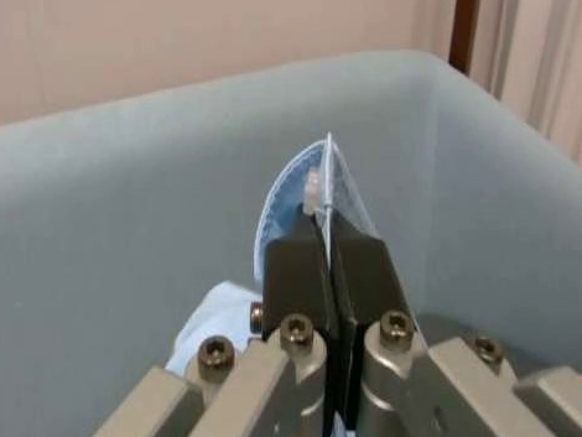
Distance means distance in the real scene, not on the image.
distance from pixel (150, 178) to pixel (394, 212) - 44 cm
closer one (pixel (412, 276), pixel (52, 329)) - pixel (52, 329)
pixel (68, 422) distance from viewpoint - 41 cm
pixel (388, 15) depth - 83 cm
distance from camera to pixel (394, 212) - 72 cm
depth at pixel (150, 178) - 43 cm
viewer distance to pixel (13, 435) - 38 cm
